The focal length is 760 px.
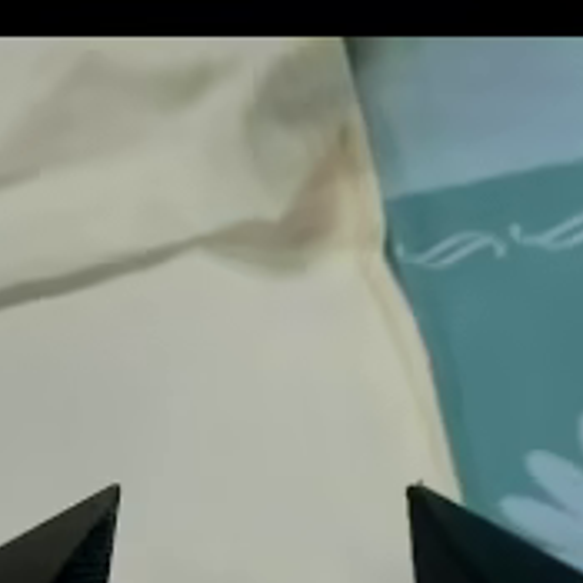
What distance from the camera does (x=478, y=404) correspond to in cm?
24.5

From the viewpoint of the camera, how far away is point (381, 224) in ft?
0.80

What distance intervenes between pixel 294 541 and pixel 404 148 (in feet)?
0.51

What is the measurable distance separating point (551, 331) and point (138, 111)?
0.16 m

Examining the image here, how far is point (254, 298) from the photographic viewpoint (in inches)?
10.79

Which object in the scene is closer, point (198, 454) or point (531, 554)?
point (531, 554)

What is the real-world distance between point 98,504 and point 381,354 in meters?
0.12

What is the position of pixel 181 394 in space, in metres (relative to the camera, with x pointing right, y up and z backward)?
(-0.044, -0.041, -0.303)

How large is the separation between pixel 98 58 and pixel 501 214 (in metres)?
0.15

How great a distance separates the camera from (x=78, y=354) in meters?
0.33

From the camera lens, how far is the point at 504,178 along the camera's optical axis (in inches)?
8.84

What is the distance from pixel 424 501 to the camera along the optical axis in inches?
7.13

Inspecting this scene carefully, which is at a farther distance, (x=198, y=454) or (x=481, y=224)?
(x=198, y=454)

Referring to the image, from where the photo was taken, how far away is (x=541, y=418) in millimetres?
236

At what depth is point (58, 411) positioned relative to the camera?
0.34m

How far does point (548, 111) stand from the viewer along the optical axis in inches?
8.47

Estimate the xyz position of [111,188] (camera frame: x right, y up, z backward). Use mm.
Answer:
(-68, 39, -290)

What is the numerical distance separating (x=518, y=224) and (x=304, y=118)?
0.241 feet

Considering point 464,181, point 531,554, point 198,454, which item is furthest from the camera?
point 198,454

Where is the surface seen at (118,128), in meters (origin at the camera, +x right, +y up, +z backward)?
(-0.063, 0.059, -0.279)

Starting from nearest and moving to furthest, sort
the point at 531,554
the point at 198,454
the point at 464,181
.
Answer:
the point at 531,554 < the point at 464,181 < the point at 198,454

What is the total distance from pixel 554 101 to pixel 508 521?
0.13 meters

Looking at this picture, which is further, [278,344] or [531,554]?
[278,344]
